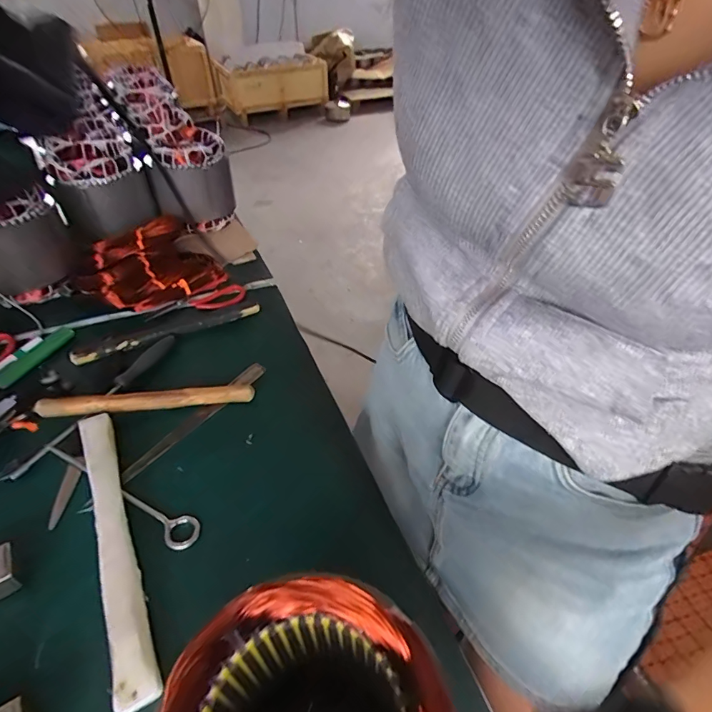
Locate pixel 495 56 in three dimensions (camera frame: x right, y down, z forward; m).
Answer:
(0.051, -0.110, 0.164)

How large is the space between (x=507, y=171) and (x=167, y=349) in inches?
21.57

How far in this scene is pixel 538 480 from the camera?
33.4 cm

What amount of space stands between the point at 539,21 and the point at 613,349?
0.518ft

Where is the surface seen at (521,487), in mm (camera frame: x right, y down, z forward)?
(130, 103, 352)

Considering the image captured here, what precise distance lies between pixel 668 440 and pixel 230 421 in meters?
0.444

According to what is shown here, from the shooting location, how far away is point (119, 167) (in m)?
0.764

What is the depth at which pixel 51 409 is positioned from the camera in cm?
51.8

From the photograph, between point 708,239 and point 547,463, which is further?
point 547,463

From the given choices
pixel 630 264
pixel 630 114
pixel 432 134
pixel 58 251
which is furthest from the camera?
pixel 58 251

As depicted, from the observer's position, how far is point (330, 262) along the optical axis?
2011 mm

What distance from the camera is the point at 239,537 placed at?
0.469 meters

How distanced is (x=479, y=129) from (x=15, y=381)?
666 mm

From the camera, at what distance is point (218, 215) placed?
91.4 cm

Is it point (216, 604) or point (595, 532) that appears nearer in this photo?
point (595, 532)

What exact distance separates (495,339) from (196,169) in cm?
72.6

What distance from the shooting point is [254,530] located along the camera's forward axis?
479 millimetres

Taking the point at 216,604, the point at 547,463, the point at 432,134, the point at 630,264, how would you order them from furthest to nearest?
the point at 216,604
the point at 547,463
the point at 432,134
the point at 630,264

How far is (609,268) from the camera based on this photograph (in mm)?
173

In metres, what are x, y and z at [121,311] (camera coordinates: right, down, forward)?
(-0.361, -0.069, 0.687)

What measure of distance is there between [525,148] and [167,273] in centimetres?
66.0

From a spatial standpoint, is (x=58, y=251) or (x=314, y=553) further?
(x=58, y=251)

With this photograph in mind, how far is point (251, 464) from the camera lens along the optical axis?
0.514 metres
